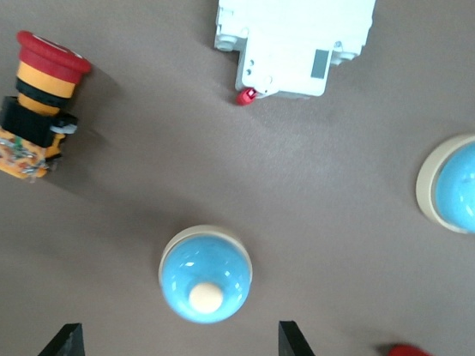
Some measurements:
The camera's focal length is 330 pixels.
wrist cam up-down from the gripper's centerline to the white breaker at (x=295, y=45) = 5.6 in up
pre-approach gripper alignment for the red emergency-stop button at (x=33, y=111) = 3.3 in to the left and 4.3 in up
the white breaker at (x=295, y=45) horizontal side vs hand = right
